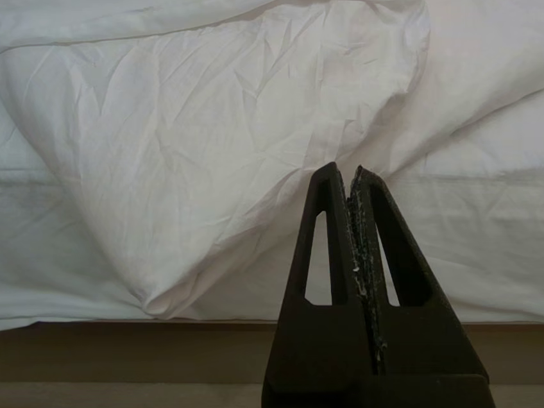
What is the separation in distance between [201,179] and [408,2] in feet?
0.853

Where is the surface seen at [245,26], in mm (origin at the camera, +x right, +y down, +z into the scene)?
(-25, -172, 405)

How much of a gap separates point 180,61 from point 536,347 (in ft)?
2.248

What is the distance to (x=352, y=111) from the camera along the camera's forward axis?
0.325m

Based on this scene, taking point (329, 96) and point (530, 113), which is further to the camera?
point (530, 113)

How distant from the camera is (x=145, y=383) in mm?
827

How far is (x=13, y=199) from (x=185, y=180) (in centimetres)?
28.9

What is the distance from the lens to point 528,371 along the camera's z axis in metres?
0.693

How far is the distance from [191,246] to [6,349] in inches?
27.32

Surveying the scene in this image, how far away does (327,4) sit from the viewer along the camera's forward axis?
0.389 meters

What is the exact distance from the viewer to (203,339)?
2.385 feet

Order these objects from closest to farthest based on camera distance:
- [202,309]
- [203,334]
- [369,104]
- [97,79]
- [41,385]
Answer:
[369,104] → [97,79] → [202,309] → [203,334] → [41,385]

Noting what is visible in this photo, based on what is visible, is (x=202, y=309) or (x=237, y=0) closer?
(x=237, y=0)

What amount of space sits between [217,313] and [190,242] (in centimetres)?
26.5

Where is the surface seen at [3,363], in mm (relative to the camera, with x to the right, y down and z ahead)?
(-490, 293, 824)

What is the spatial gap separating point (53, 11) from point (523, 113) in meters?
0.527

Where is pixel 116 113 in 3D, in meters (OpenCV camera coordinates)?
(-0.132, -0.077, 0.369)

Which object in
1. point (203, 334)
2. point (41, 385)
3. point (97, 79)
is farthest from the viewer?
point (41, 385)

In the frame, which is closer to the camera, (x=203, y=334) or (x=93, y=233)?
(x=93, y=233)

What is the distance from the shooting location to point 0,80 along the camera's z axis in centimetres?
46.5

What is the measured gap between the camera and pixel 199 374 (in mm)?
800

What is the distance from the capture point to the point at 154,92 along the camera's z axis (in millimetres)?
372

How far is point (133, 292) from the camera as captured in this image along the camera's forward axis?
30.2 centimetres
